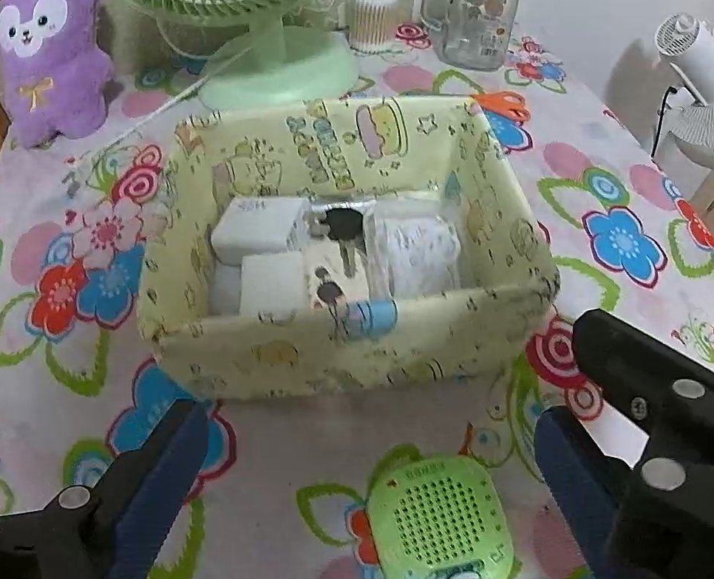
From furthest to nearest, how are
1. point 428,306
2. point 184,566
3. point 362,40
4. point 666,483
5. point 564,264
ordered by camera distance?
point 362,40
point 564,264
point 184,566
point 428,306
point 666,483

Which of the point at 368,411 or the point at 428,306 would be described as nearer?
the point at 428,306

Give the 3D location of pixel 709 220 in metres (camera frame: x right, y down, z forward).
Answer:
(1.104, -0.212, 1.099)

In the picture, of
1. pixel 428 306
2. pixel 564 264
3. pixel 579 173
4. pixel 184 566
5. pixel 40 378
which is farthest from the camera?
pixel 579 173

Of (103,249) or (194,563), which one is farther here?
(103,249)

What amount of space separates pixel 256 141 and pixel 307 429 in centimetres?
18.3

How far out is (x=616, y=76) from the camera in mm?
714

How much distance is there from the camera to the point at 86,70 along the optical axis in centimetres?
36.4

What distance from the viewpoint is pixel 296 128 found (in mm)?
275

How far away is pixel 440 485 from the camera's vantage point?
0.768 ft

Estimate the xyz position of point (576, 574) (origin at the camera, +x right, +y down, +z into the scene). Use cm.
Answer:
(13.0, 17.1, 20.9)

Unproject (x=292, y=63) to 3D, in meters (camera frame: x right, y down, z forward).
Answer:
(-0.068, -0.232, 0.424)

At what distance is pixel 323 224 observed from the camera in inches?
12.49

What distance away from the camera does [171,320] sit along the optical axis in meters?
0.206

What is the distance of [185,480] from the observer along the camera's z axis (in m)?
0.096

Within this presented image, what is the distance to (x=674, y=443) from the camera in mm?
61

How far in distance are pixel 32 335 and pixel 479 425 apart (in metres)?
0.330

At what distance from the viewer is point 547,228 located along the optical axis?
343 millimetres

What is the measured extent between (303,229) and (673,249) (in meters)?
0.323

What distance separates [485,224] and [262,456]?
192 millimetres

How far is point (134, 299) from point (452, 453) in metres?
0.242

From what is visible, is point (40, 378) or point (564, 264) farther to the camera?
point (564, 264)

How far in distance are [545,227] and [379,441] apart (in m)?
0.215
